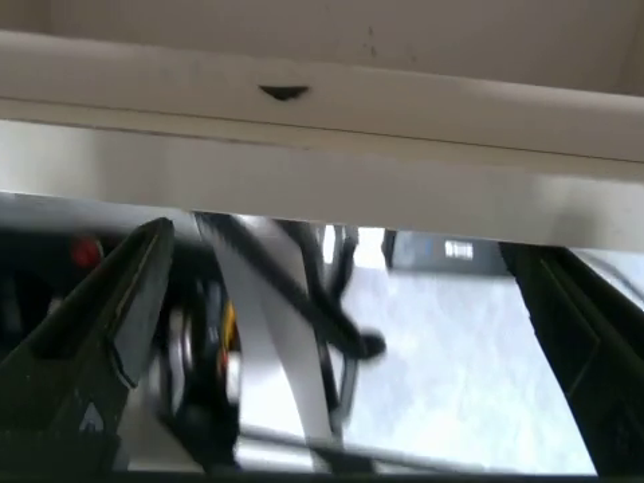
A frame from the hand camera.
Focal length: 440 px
Q: Estimate depth: the point at column 369, row 412. Measure in meters.
A: 0.875
Q: farther from camera: the point at column 372, row 430 or the point at column 302, row 266?
A: point at column 372, row 430
Q: Depth estimate for the point at column 314, row 362, please. Measure in meters.
A: 0.519
Q: Camera-wise, the point at column 444, row 357 or the point at column 266, row 285, which is closer?
A: point at column 266, row 285
Q: Could you estimate how far the point at column 46, row 228 is from the camera, in meters?
A: 0.418
Q: Please give distance of the point at column 314, row 362 from the point at column 444, row 357. Measure in meters.
A: 0.387
Q: How far would I have to move to get from the point at column 46, row 228 to the point at column 372, row 430 in a straight line, in meters?
A: 0.728
Q: How much distance lies between the point at column 369, row 412 and the point at column 266, row 285, point to point, in meters?
A: 0.532
